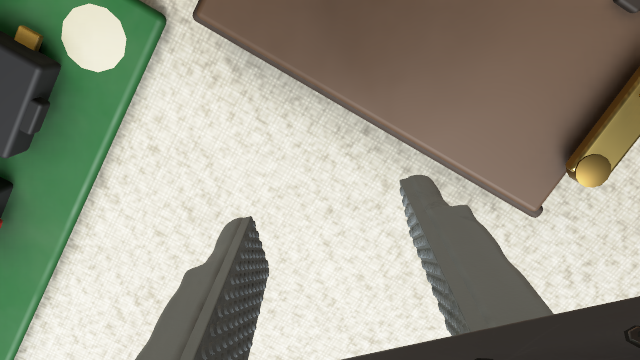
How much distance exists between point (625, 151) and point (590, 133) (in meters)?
0.017

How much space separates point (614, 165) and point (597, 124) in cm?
2.0

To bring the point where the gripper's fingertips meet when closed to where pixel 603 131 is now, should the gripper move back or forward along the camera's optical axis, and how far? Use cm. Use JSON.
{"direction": "forward", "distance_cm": 3.5}

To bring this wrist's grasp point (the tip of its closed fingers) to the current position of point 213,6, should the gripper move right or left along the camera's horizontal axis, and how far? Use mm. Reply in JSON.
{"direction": "left", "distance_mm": 52}

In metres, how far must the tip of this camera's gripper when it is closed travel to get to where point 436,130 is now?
0.082

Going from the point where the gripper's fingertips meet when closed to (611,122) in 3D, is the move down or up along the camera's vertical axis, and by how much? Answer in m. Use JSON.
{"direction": "up", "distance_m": 0.043}

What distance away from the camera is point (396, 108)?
23.1 centimetres

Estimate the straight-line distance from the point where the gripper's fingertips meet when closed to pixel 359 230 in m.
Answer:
0.122

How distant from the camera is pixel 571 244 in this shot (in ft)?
0.994

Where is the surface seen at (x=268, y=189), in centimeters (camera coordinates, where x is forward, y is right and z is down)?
(29.8, -3.1, 0.6)

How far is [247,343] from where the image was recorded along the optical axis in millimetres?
140

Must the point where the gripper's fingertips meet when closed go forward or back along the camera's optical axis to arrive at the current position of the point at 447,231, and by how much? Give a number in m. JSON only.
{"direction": "back", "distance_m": 0.058}

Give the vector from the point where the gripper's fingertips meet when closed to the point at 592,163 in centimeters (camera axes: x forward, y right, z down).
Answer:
(3.8, 11.9, -2.5)

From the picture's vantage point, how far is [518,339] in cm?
6.8

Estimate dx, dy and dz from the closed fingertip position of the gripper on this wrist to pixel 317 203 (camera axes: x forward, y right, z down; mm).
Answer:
(115, -6, -3)

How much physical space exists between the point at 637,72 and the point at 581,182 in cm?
5.3

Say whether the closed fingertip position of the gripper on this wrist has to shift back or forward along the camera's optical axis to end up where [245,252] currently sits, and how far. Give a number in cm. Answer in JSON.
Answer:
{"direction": "back", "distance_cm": 2.3}

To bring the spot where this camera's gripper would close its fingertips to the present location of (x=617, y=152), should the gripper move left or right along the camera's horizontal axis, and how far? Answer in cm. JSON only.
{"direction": "right", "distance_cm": 13.1}

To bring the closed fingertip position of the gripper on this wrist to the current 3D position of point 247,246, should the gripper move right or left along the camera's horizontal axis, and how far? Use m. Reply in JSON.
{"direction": "left", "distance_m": 0.029}

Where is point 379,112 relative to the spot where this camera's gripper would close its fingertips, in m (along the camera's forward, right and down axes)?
(0.047, 0.024, -0.049)
